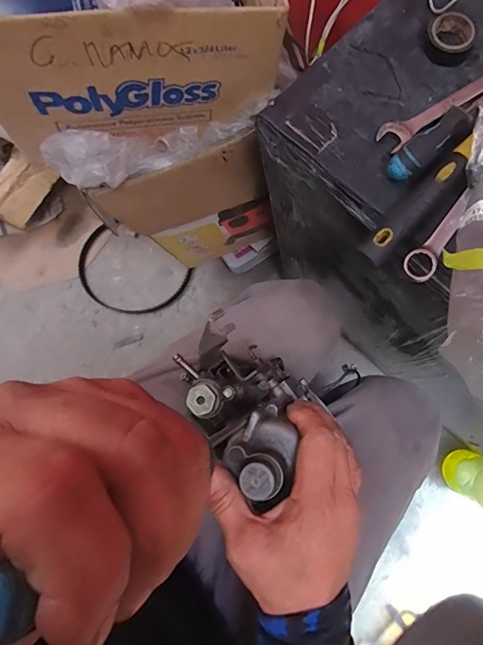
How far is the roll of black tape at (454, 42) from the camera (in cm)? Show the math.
Endpoints: (451, 11), (451, 66)
Physical size ≈ 5.8 cm
Apparent size = 66 - 11 = 55 px
Focal length ≈ 390 px
Depth = focal length × physical size / apparent size = 390 × 5.8 / 55 = 41.1 cm
